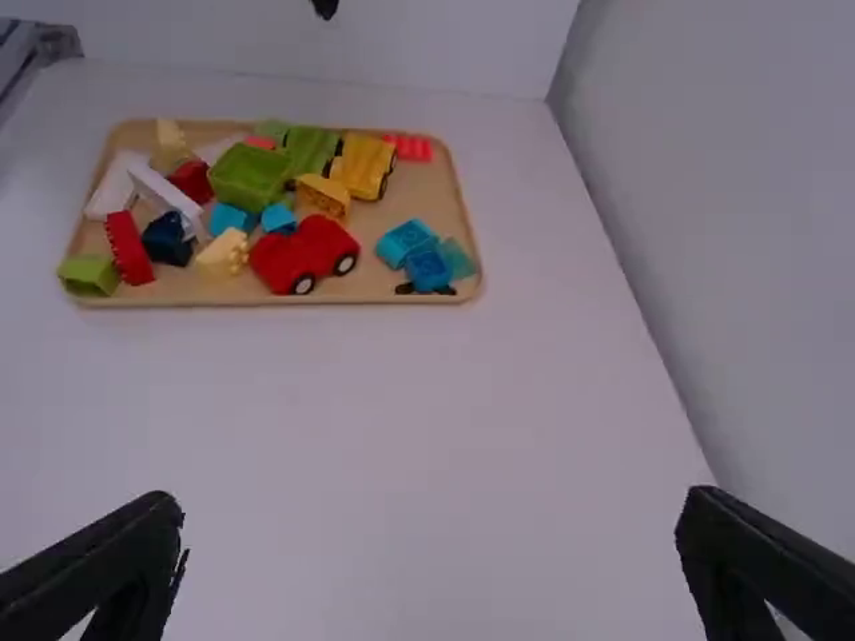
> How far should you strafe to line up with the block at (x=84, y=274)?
281 mm left.
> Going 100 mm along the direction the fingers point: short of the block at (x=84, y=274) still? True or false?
True.
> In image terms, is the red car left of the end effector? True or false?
True.
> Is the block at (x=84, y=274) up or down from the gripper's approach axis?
Down.
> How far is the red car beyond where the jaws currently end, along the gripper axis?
Around 393 mm.
